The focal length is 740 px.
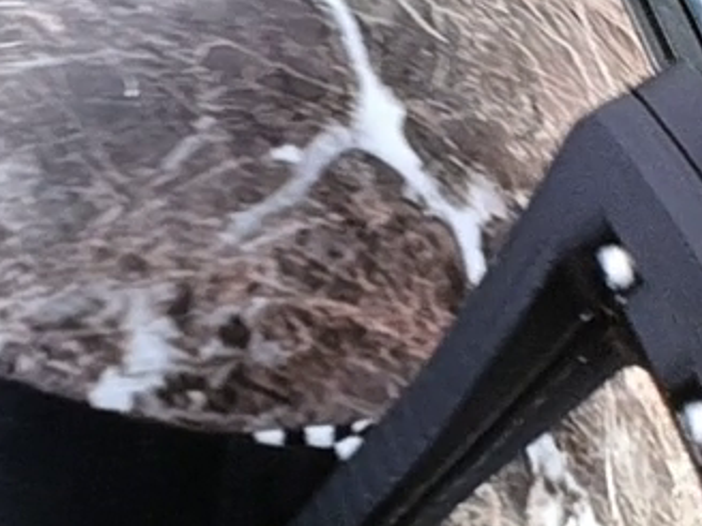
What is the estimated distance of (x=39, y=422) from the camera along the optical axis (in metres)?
0.10

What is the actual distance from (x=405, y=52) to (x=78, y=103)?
7.4cm

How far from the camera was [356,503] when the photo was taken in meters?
0.10

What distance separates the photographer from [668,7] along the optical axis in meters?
0.23

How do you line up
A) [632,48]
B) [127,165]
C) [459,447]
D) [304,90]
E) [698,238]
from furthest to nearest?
[632,48] > [304,90] > [127,165] > [459,447] > [698,238]

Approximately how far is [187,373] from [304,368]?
0.068ft

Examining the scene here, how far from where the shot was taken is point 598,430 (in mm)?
152

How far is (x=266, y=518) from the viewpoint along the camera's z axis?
10.9 centimetres

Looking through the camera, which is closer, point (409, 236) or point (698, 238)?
point (698, 238)

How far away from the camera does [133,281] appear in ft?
0.37

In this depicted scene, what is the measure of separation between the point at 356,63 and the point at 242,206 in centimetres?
4.5

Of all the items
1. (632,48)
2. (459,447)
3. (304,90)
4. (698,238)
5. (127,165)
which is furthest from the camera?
(632,48)

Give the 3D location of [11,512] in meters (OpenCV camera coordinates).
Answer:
(-0.046, 0.034, 0.089)

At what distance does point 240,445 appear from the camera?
0.11 meters

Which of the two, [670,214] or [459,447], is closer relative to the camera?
[670,214]

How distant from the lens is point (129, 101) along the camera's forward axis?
4.80 inches

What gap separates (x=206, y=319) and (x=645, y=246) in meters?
0.07

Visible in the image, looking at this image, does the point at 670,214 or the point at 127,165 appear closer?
the point at 670,214

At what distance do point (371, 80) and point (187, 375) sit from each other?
74mm

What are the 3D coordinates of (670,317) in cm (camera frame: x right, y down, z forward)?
(3.3, 0.5, 7.2)

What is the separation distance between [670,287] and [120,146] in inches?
3.47

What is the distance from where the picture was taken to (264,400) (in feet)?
0.38

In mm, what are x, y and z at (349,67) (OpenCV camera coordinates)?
(0, -40, 149)
